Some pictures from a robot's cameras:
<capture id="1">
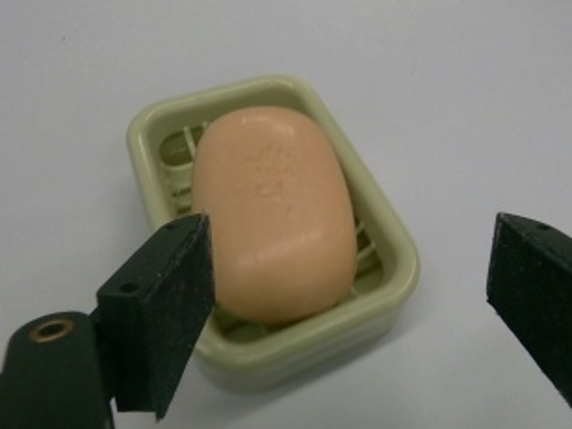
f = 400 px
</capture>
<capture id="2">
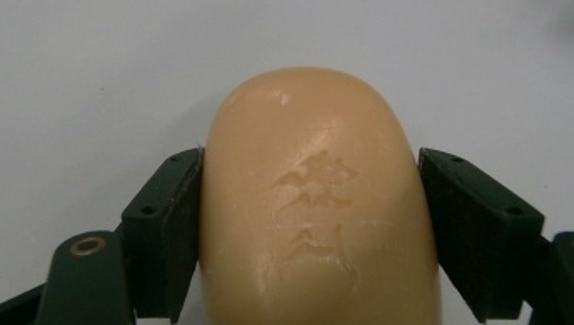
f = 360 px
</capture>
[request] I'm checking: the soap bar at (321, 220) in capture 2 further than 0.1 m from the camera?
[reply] No.
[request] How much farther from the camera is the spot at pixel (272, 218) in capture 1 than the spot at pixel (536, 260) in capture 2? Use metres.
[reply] 0.067 m.
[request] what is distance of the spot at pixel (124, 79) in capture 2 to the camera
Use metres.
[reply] 0.140 m.
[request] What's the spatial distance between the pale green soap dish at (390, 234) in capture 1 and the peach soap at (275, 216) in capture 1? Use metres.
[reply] 0.044 m.
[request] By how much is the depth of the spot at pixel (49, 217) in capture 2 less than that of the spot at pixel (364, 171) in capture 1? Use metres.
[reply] 0.042 m.
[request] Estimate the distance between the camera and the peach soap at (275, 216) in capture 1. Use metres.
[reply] 0.135 m.
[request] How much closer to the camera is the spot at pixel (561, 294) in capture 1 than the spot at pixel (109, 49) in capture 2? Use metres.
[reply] 0.072 m.
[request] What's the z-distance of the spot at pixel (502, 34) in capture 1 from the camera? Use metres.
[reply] 0.265 m.
